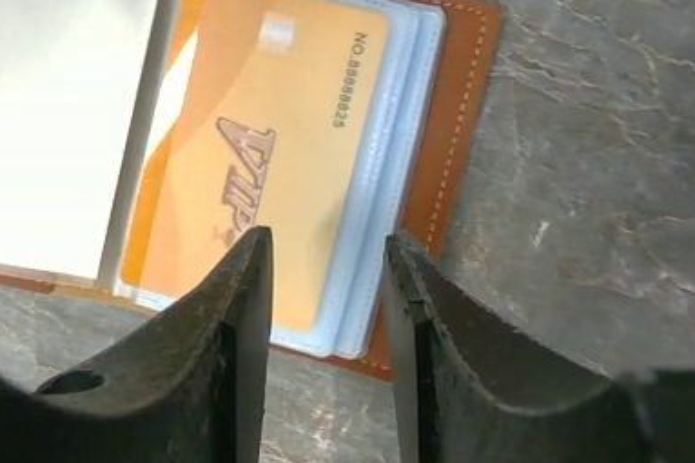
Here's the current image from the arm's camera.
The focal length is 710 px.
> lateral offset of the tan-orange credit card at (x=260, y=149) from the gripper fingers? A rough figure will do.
Left: 17 mm
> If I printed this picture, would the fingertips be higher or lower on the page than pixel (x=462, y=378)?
Higher
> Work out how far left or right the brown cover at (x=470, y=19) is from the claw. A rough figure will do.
Right: 38 mm
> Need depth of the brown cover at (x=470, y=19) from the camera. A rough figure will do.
Around 183 mm
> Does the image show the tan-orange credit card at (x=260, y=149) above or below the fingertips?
Above
